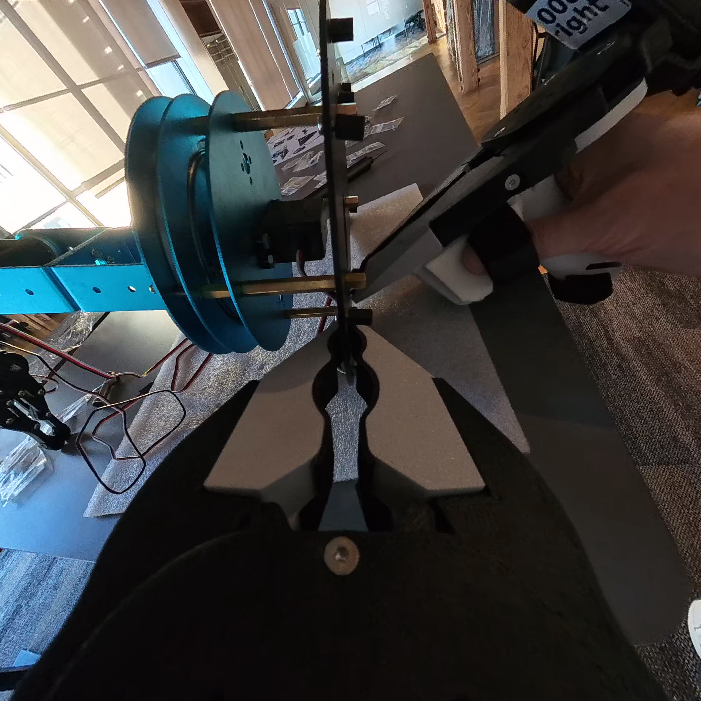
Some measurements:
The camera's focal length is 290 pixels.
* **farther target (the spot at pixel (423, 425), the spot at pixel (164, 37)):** the spot at pixel (164, 37)
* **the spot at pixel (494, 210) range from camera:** 5 in
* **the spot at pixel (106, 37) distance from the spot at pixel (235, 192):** 247 in
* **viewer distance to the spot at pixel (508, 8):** 76 in
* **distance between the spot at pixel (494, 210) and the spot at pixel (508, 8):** 118 in
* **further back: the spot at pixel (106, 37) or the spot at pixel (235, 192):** the spot at pixel (106, 37)
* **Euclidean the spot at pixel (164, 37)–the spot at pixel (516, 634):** 285 in
